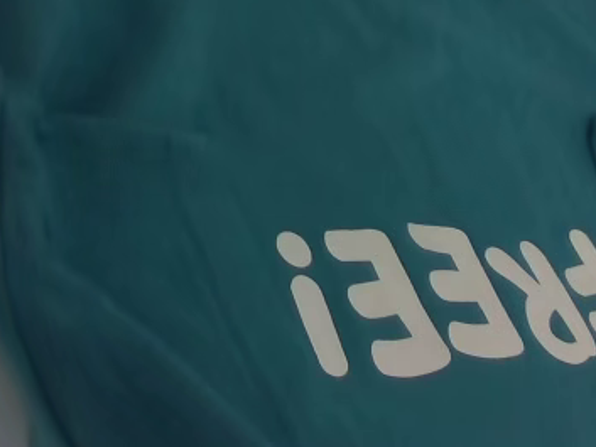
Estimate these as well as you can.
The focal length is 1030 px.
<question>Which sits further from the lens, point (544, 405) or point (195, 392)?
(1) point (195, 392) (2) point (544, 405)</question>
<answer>(2) point (544, 405)</answer>
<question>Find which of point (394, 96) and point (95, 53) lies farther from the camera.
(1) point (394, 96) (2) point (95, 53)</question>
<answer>(1) point (394, 96)</answer>
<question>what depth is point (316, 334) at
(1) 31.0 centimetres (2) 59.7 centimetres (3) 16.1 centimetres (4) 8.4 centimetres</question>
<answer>(1) 31.0 centimetres</answer>
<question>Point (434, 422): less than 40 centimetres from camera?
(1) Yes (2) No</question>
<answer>(1) Yes</answer>
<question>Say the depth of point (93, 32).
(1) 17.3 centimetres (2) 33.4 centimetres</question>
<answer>(2) 33.4 centimetres</answer>
